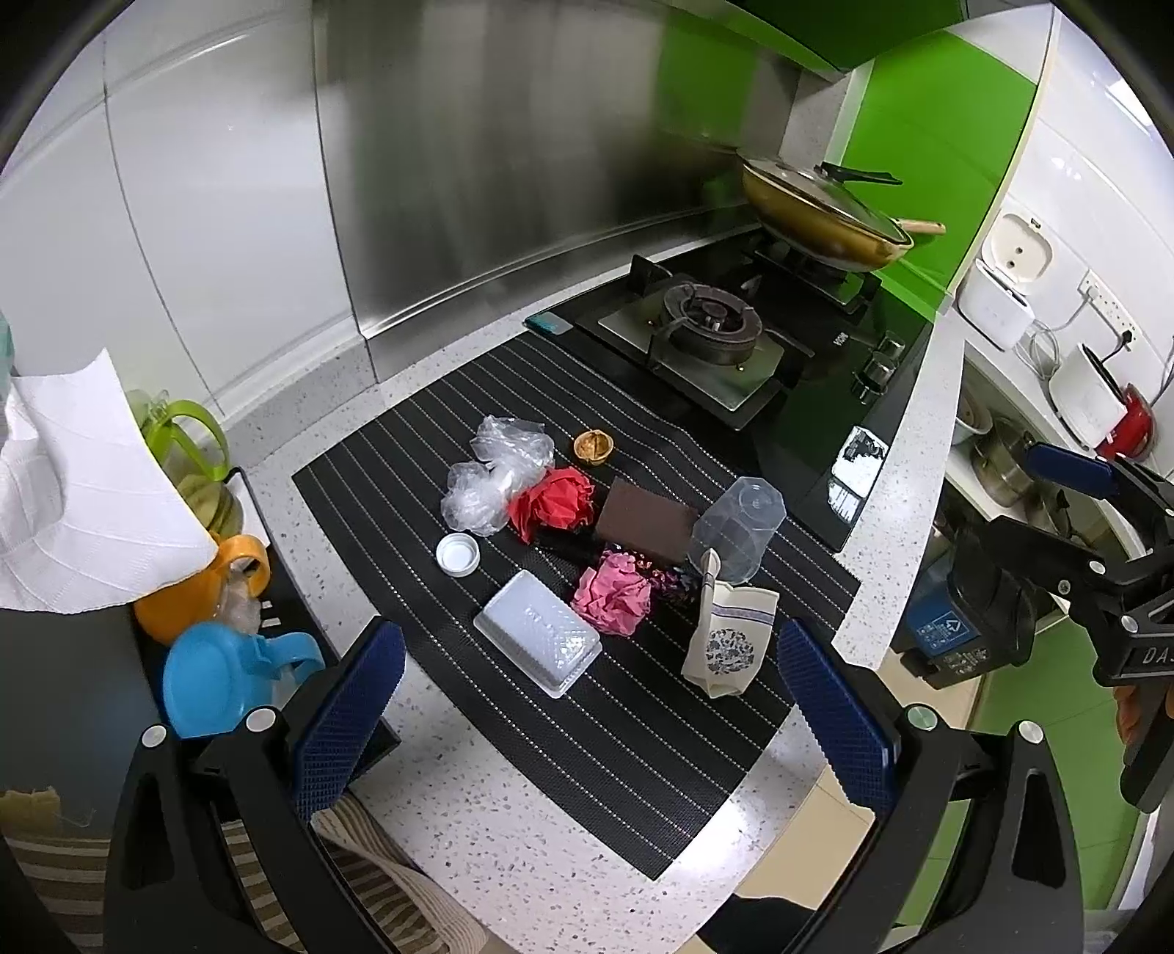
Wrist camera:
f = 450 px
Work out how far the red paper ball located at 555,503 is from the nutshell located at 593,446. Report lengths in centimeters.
9.9 cm
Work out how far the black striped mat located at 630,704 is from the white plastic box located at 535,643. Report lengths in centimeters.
8.3 cm
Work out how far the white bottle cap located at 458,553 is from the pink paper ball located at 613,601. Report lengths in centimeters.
12.1 cm
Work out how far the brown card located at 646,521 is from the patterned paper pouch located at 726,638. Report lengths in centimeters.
10.5 cm
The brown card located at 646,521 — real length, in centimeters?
7.0 cm
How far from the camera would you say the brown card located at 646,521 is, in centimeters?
33.4 cm
